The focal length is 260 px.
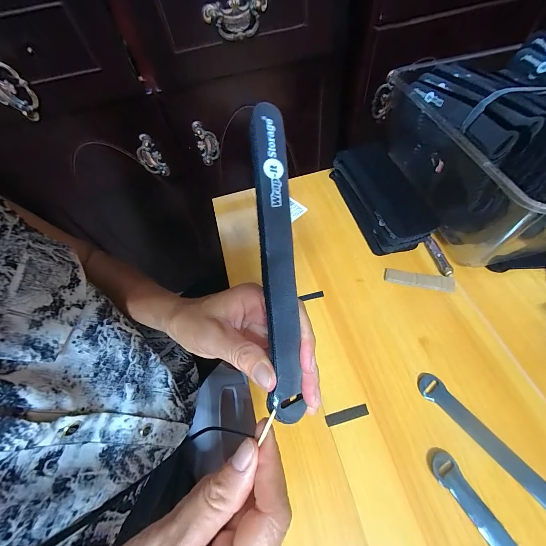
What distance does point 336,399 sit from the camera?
0.970ft

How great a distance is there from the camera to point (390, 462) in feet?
0.86

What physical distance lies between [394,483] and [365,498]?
1.22 inches

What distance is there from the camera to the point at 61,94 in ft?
1.45

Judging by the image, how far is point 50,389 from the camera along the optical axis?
0.646 feet

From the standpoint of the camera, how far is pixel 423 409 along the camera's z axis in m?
0.28

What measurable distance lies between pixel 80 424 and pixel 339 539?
9.77 inches

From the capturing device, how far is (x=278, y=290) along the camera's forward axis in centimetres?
16.3

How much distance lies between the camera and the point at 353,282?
371 millimetres

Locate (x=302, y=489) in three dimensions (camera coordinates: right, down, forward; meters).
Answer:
(0.030, 0.210, 0.258)

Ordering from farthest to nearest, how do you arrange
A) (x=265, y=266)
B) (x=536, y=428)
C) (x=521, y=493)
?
(x=536, y=428) → (x=521, y=493) → (x=265, y=266)

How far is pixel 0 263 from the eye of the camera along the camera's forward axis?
0.18 metres

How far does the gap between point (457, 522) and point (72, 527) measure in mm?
321

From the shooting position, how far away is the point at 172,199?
0.65 m

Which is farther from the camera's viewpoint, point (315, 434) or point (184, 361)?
point (184, 361)

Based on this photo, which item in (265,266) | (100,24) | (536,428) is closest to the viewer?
(265,266)

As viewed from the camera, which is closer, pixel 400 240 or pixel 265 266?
pixel 265 266

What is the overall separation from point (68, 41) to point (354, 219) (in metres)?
0.48

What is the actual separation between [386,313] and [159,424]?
299 millimetres

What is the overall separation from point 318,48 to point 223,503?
592 mm

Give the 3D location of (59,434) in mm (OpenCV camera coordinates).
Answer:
(-166, 126, 210)

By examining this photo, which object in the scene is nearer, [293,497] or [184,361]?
[293,497]

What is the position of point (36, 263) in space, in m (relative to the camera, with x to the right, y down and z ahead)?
(-0.172, -0.007, 0.194)
